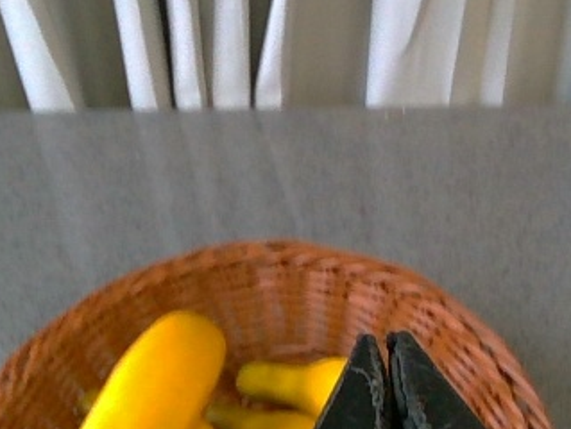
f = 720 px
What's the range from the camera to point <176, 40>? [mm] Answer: 601 mm.
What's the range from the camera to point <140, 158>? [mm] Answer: 589 mm.
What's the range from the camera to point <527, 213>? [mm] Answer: 501 mm.
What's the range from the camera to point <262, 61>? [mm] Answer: 614 mm.
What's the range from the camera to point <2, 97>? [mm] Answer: 689 mm.
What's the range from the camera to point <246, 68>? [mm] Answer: 621 mm.
